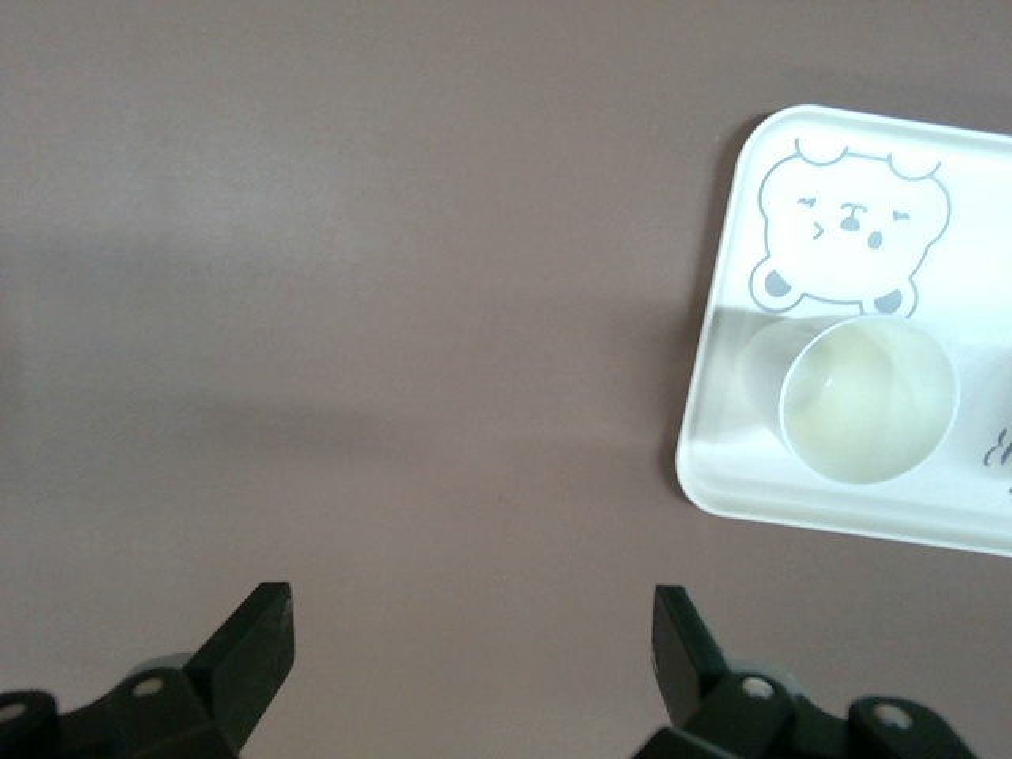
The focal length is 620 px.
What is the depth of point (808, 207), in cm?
32.2
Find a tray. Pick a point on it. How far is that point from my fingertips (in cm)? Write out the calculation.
Where the fingertips would meet: at (472, 618), depth ≈ 16.4 cm
Tray: at (949, 511), depth ≈ 35.6 cm
Ahead = object depth − fingertip depth = 35.6 − 16.4 = 19.2 cm
Right of the fingertips ≈ 26.8 cm
Down from the fingertips ≈ 1.1 cm
Straight-line distance = √(ahead² + right² + down²) = √(19.2² + 26.8² + 1.1²) = 33.0 cm
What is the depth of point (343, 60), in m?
0.31
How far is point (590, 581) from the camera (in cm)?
36.9
